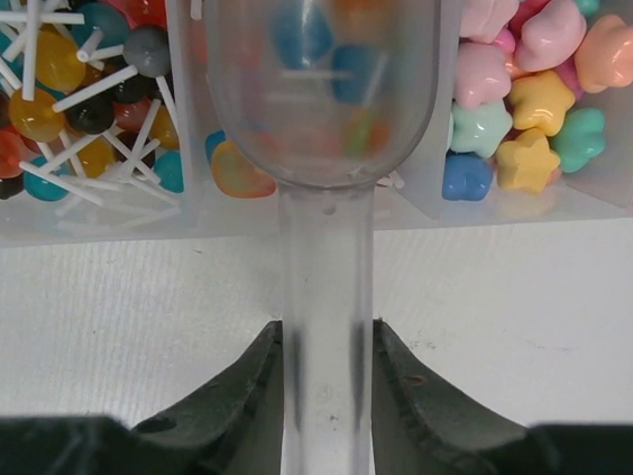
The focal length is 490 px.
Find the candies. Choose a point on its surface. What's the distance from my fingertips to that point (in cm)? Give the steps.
Where the fingertips would meet: at (330, 332), depth ≈ 14.9 cm
Candies: at (528, 103), depth ≈ 17.0 cm
Ahead = object depth - fingertip depth = 17.0 - 14.9 = 2.1 cm
Right of the fingertips ≈ 6.9 cm
Down from the fingertips ≈ -7.8 cm
Total distance = sqrt(ahead^2 + right^2 + down^2) = sqrt(2.1^2 + 6.9^2 + (-7.8)^2) = 10.6 cm
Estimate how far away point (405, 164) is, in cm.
15.4
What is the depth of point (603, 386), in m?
0.276
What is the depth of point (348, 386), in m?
0.132
